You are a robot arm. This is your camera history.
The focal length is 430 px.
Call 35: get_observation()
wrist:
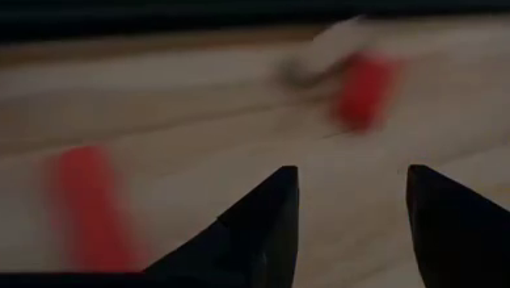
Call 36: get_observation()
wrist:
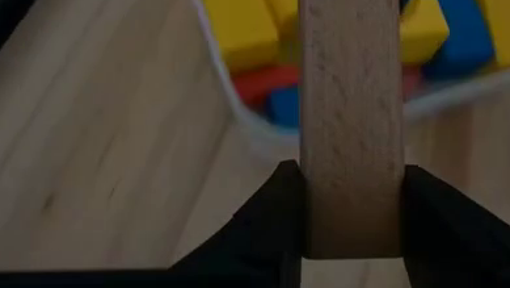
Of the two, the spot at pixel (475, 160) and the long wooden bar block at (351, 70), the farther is the spot at pixel (475, 160).
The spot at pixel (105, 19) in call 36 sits 0.259m from the camera.
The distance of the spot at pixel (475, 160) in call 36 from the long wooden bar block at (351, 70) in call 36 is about 0.187m.
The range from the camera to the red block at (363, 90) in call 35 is 0.279m.
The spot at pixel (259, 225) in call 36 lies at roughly 0.074m from the camera.
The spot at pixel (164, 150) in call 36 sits 0.236m from the camera.
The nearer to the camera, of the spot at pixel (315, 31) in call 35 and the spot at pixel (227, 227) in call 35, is the spot at pixel (227, 227) in call 35.
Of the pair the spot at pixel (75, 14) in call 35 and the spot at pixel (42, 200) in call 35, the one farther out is the spot at pixel (75, 14) in call 35.
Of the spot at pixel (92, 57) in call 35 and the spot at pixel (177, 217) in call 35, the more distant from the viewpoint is the spot at pixel (92, 57) in call 35.
